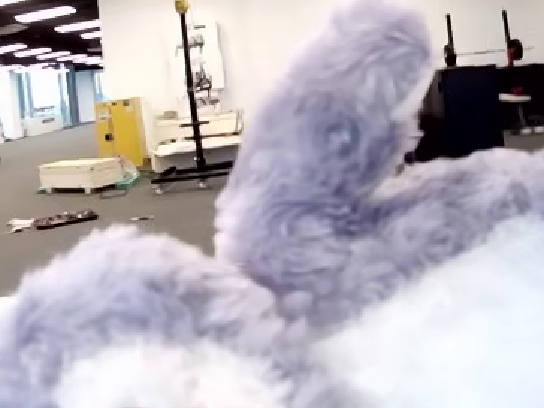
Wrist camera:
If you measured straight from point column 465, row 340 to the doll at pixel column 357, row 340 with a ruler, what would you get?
Somewhere around 1.0 in.
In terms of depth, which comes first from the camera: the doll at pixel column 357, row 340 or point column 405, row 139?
That's the doll at pixel column 357, row 340.
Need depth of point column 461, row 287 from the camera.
Estimated at 5.5 in.
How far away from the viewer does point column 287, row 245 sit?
Depth: 6.0 in.
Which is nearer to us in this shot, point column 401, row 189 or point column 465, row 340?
Point column 465, row 340 is in front.
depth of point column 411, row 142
It's 6.8 in away.
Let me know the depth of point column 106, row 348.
Around 4.7 in.
